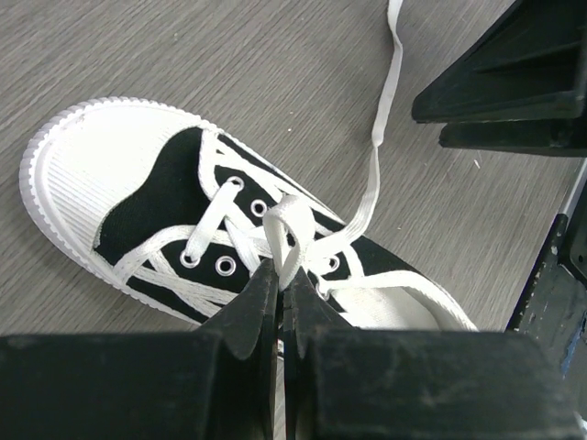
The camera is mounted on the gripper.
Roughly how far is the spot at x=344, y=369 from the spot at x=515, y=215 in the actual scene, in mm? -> ~347 mm
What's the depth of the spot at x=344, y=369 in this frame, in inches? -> ~1.5 in
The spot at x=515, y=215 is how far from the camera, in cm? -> ~33.3 cm
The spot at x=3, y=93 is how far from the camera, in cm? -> ~18.9 cm
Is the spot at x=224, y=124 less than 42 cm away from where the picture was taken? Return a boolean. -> True
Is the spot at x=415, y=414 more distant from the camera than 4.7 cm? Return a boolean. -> False
